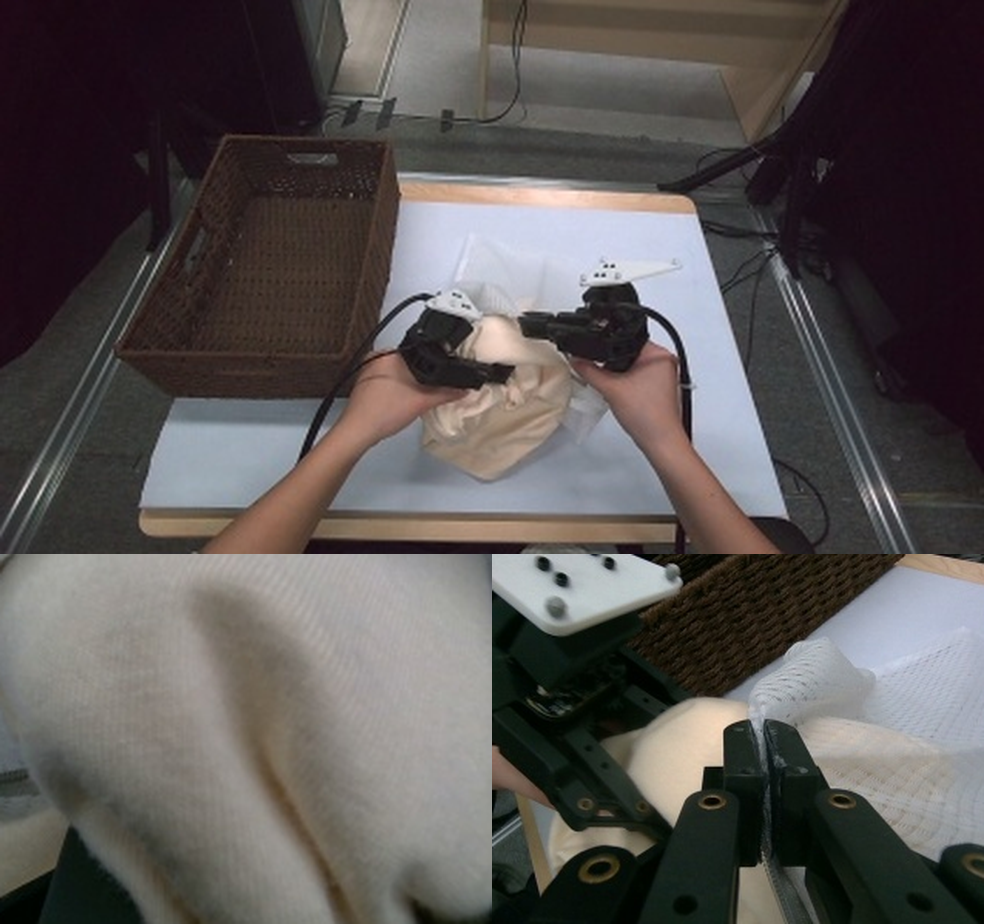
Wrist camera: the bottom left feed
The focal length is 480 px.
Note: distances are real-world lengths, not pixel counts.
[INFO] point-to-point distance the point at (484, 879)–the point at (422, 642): 3.2 cm
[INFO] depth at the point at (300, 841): 6.0 cm
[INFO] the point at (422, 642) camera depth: 6.2 cm
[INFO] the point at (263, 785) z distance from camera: 5.9 cm
